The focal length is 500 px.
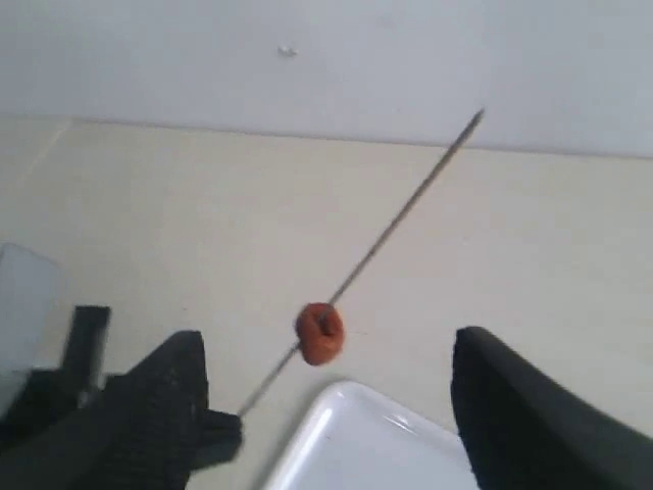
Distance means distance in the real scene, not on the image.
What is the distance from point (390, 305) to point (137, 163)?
1.417ft

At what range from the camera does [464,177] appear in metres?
0.466

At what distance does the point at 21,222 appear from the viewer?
2.378ft

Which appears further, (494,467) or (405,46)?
(405,46)

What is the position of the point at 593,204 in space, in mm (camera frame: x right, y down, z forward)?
(213, -16, 403)

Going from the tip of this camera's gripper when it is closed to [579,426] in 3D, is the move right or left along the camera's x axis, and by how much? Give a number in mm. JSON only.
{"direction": "right", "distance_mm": 36}

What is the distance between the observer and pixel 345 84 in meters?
0.478

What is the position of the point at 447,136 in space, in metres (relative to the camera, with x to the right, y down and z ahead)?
(0.117, -0.085, 0.484)

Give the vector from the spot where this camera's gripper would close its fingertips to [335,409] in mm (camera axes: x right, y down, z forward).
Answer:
(6, 111, 274)

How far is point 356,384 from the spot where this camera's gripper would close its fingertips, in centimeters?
29.1

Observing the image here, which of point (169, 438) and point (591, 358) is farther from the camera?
point (591, 358)

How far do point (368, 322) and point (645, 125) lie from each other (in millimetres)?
260

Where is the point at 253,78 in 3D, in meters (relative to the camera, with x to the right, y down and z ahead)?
(-0.075, -0.154, 0.529)

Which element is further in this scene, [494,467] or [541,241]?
[541,241]

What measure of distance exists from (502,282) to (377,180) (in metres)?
0.165

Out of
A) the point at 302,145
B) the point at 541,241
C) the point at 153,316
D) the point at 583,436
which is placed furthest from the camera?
the point at 302,145

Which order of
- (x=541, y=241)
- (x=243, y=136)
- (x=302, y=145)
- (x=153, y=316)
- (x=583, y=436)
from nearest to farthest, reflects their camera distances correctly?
(x=583, y=436) < (x=541, y=241) < (x=153, y=316) < (x=302, y=145) < (x=243, y=136)

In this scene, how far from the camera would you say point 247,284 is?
502 mm

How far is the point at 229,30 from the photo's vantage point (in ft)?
1.569

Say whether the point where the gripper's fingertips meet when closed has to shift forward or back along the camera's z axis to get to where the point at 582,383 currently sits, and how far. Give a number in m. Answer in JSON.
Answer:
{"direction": "forward", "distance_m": 0.222}

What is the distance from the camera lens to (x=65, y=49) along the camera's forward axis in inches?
24.99

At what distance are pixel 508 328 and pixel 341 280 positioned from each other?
0.491 ft

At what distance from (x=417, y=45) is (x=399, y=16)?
0.029m

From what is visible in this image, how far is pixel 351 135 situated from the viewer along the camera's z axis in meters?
0.548

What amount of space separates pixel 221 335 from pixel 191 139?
0.298 metres

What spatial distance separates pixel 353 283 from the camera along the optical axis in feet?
1.489

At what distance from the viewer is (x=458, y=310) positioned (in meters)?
0.402
